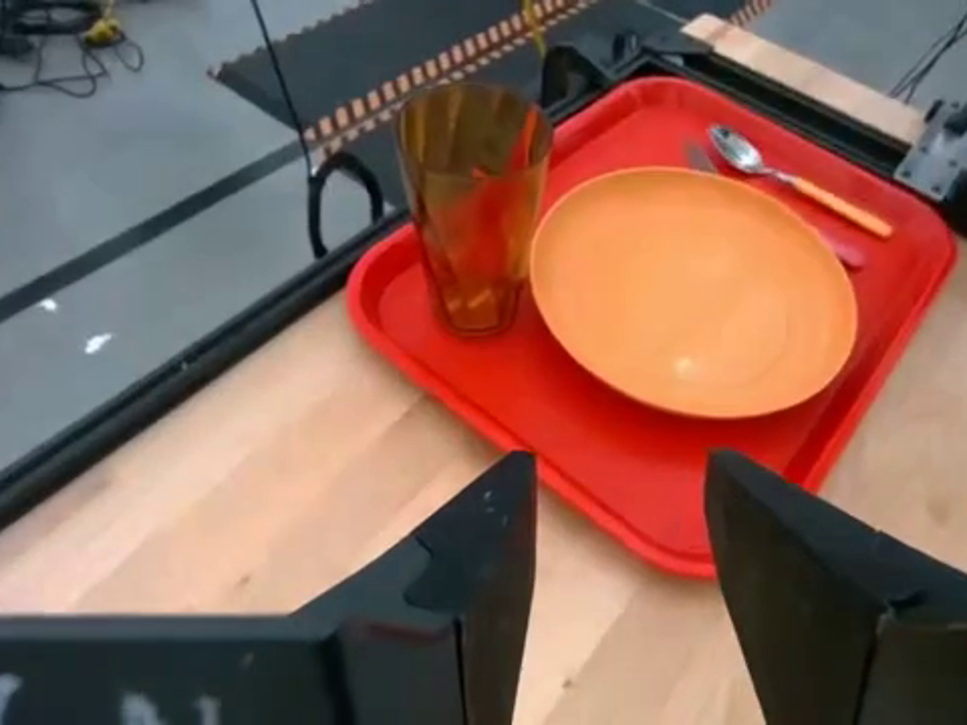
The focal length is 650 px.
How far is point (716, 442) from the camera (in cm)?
44.6
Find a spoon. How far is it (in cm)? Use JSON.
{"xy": [736, 150], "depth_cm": 62.4}
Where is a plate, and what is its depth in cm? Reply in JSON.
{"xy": [696, 295], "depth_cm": 51.7}
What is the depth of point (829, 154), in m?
0.622
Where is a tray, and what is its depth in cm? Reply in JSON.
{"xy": [621, 452], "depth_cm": 43.4}
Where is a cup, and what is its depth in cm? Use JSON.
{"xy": [472, 127], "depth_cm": 40.1}
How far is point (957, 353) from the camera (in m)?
0.521
